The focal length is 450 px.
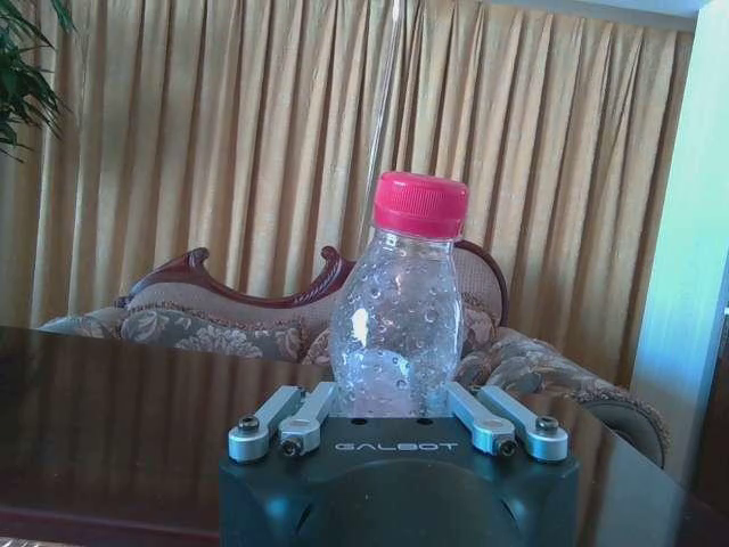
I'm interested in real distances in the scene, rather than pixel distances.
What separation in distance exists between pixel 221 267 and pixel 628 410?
80.22 inches

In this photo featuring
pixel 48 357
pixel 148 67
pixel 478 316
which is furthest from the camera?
pixel 148 67

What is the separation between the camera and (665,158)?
244.7 cm

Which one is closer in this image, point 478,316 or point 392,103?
point 478,316

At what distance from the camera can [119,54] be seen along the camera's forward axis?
2.369 m

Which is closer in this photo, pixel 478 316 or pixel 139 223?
pixel 478 316

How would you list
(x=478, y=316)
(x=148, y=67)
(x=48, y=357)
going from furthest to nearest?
(x=148, y=67) → (x=478, y=316) → (x=48, y=357)

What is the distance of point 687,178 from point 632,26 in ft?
3.479

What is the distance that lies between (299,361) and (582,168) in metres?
1.909

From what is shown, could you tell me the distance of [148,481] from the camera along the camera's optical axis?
408 millimetres

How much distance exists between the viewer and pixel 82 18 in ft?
7.662

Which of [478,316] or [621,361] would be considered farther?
[621,361]

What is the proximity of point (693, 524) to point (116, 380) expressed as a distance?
2.316ft

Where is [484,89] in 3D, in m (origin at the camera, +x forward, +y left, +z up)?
(2.463, -0.690, 1.039)

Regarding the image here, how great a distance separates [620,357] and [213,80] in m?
2.757

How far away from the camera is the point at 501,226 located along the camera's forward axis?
2519 millimetres

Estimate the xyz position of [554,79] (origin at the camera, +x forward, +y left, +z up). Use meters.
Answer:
(2.455, -1.074, 1.095)

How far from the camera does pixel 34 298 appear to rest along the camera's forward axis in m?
2.452

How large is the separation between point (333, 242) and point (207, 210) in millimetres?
713

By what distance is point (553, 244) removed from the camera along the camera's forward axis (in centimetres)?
255.2

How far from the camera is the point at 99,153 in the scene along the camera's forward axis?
2.418 metres

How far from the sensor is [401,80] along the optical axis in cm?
242.1

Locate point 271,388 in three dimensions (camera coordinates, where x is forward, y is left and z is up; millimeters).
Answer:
(663, 132, -166)
